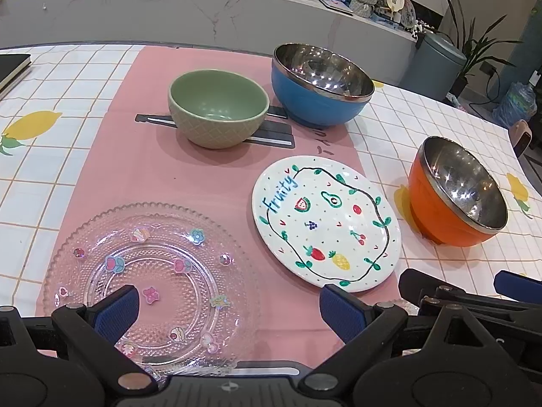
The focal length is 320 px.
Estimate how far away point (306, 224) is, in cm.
28.1
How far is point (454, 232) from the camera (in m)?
0.238
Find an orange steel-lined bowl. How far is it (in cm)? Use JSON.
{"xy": [457, 193], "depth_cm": 28.2}
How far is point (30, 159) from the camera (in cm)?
28.3
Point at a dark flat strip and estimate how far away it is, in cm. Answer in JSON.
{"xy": [270, 135], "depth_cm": 35.5}
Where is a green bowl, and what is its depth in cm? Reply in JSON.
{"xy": [218, 108], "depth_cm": 34.1}
